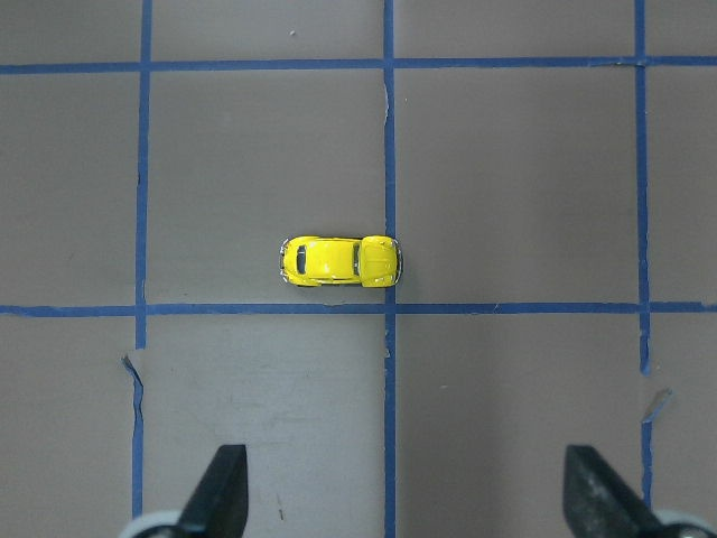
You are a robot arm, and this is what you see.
> What's the camera depth reading for the point at 364,101 (centimetres)? Round it. Say it as you would aloud.
fifty centimetres
> What's the camera depth reading for the point at 191,234 (centimetres)? Round it. Say it as you would aloud.
fifty centimetres
> What's the camera depth reading for the point at 202,349 (centimetres)? Round it. Say it as you would aloud.
fifty centimetres
> What's the camera depth reading for the point at 323,278 (centimetres)? Round it. Say it as you would aloud.
forty-seven centimetres
> What's the camera depth reading for the point at 15,75 (centimetres)? Round it. Say it as you would aloud.
fifty-one centimetres
